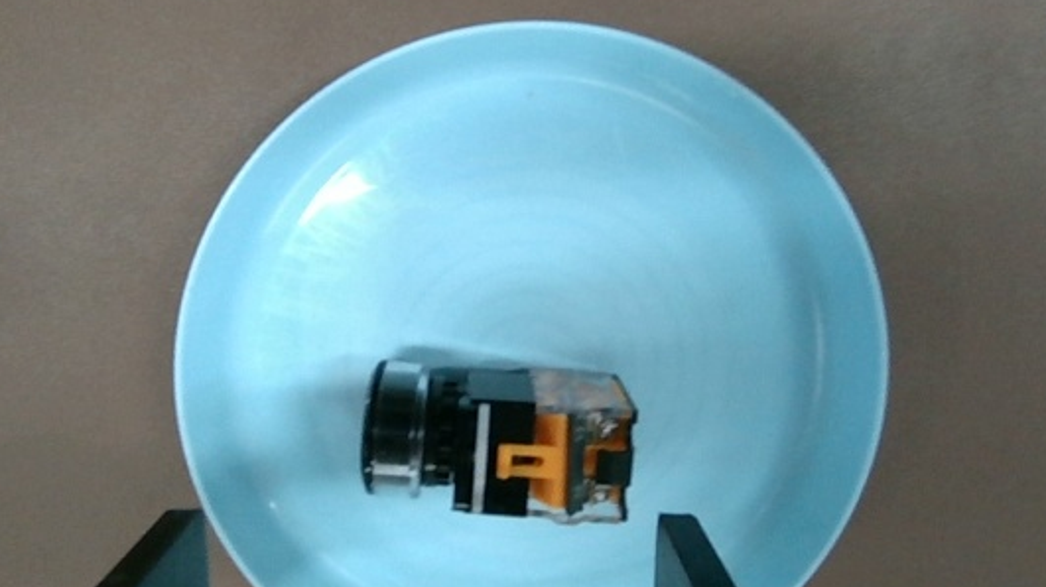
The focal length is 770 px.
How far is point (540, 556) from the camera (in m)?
0.221
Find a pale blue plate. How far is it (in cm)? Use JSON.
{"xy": [558, 194], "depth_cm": 20.3}
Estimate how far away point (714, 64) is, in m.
0.205
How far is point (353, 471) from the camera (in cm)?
21.7
